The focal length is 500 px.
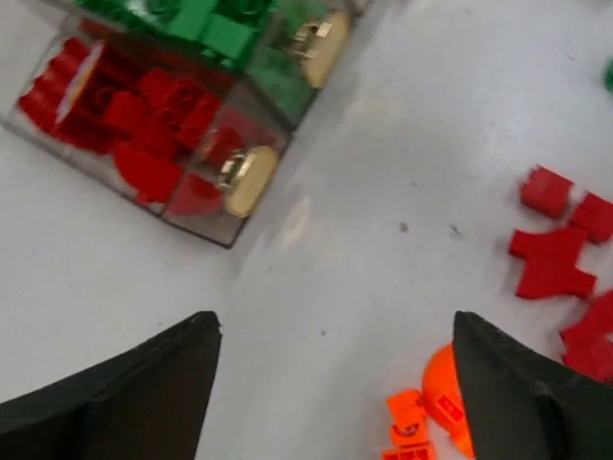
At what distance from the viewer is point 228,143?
0.26 m

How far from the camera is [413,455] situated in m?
0.22

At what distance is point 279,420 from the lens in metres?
0.26

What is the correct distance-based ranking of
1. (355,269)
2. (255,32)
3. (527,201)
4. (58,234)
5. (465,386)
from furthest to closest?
(58,234) > (255,32) > (355,269) > (527,201) > (465,386)

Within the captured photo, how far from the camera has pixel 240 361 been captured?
279mm

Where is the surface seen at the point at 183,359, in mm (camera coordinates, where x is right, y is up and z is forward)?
(-30, -31, 122)

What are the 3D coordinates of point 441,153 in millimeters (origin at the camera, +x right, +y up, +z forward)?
(73, 41, 269)

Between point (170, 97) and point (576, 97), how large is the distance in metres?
0.22

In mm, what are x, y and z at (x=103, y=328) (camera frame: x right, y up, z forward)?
(-124, -61, 317)

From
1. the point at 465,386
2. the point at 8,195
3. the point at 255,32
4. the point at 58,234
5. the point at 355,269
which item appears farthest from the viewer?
the point at 8,195

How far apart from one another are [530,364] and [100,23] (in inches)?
11.80

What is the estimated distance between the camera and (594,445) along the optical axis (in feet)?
0.19

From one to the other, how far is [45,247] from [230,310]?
0.485ft

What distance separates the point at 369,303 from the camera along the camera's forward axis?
0.26 metres

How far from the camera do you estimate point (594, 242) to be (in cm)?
22.5

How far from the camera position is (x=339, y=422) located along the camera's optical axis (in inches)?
9.86

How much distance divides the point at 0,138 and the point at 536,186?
370mm

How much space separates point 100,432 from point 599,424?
76 mm

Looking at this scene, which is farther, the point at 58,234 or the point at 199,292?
the point at 58,234

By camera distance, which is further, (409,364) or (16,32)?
(16,32)

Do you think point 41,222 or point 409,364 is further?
point 41,222

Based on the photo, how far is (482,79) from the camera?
0.27m

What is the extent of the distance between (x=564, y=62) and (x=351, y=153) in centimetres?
12.2
